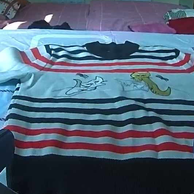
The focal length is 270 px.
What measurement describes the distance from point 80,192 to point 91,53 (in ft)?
1.56

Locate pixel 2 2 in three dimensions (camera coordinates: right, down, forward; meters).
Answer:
(-0.762, -0.735, 2.005)

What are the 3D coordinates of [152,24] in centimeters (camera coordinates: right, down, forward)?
(35.1, -45.7, 168.0)

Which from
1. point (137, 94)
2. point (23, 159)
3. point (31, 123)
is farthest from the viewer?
point (137, 94)

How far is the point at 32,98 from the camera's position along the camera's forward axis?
1.821ft

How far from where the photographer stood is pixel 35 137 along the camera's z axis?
1.501 ft

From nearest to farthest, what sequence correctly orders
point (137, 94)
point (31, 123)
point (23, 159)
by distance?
point (23, 159) → point (31, 123) → point (137, 94)

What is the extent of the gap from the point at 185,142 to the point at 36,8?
2123 millimetres

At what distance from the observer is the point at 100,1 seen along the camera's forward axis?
2362 millimetres

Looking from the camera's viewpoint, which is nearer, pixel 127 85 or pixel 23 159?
pixel 23 159

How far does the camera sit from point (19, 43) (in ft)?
2.69

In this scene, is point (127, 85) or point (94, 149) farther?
point (127, 85)

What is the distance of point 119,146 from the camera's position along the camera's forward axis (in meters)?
0.45

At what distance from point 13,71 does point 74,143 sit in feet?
0.93

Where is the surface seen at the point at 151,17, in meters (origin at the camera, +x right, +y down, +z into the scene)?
(0.405, -0.592, 1.969)

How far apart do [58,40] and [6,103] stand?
0.36m

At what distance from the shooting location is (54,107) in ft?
1.76

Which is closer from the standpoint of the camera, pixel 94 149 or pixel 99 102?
pixel 94 149

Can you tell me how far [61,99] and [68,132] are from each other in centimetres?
10.6

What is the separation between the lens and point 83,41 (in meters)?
0.84

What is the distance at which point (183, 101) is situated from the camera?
56.0 cm

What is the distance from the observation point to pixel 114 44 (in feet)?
2.64

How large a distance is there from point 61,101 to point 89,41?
0.35 meters
